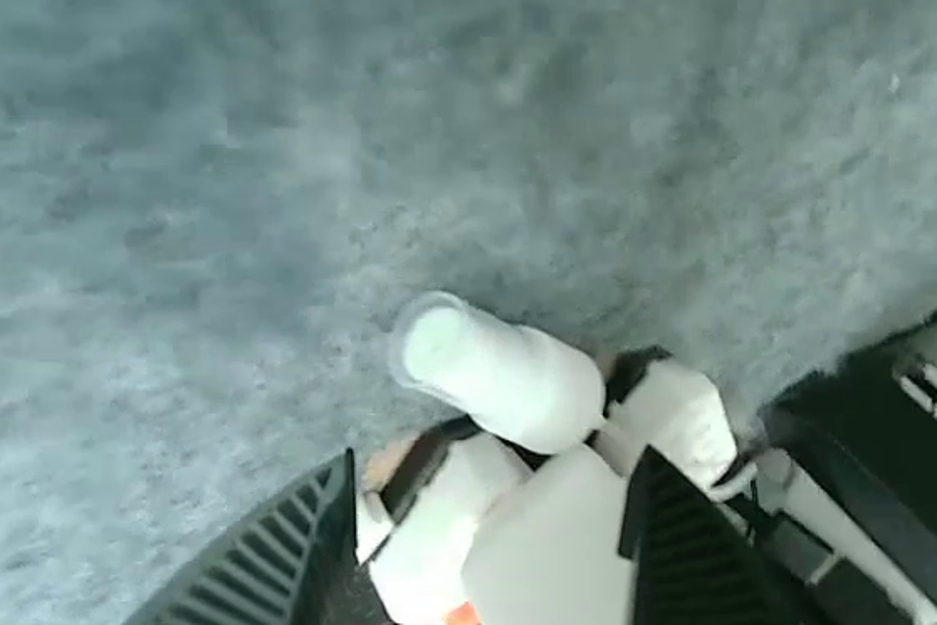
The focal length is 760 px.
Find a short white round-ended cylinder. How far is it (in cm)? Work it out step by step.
Position in the image: (529, 387)
Endpoints: (477, 421), (518, 326)
Apparent size = √((518 - 477)² + (421 - 326)²) = 103 px
Actual size ≈ 2.2 cm
Depth = focal length · actual size / apparent size = 760 · 2.2 / 103 = 16.2 cm
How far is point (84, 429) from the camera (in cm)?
12.3
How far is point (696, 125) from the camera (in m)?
0.13
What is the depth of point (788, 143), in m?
0.15
